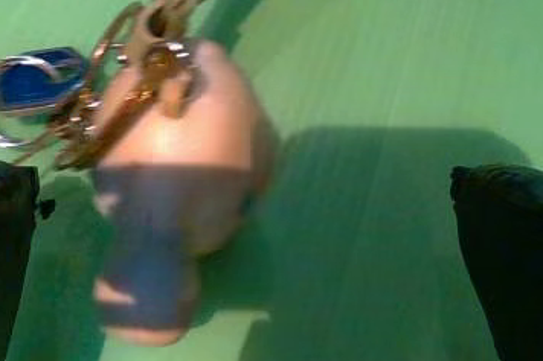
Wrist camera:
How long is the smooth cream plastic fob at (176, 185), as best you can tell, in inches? Estimated 1.9 in.
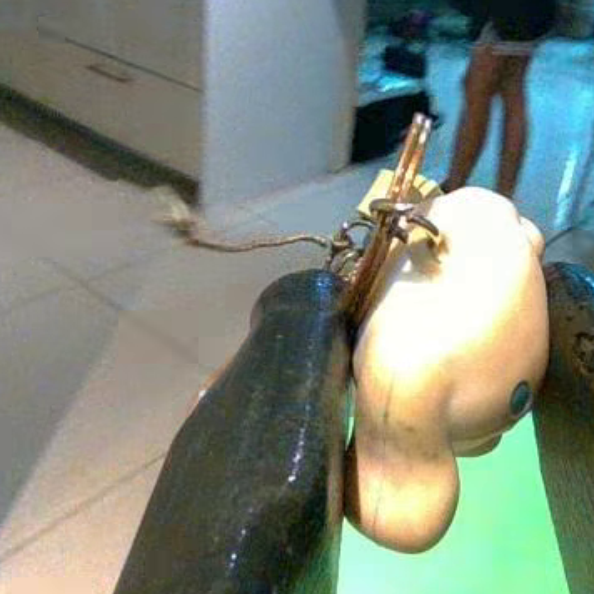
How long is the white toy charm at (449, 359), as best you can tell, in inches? Estimated 1.7 in.
